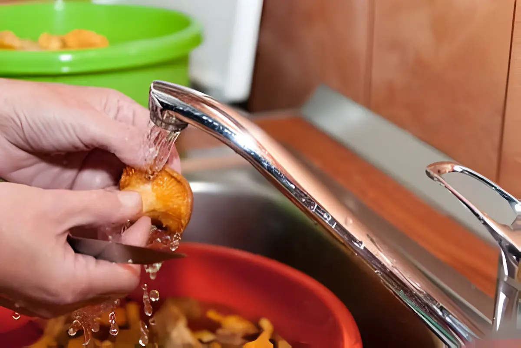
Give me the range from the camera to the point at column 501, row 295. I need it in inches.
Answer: The camera is 21.3 inches from the point at column 501, row 295.
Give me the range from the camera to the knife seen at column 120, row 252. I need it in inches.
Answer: The camera is 22.5 inches from the knife seen at column 120, row 252.
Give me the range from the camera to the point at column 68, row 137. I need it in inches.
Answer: The camera is 25.4 inches from the point at column 68, row 137.
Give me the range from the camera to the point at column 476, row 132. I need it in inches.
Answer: The camera is 28.4 inches from the point at column 476, row 132.
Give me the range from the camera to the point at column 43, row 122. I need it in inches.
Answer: The camera is 25.2 inches from the point at column 43, row 122.
